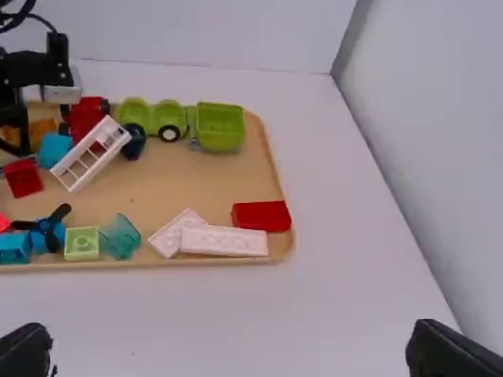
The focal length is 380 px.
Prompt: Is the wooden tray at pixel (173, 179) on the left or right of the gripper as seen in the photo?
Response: Left.

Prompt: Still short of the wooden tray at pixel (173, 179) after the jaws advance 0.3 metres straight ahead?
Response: Yes.

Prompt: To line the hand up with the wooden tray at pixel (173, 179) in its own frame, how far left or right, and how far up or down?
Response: Left: 0.074 metres, then down: 0.111 metres.

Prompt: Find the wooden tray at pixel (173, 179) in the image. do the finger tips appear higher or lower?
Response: Lower.

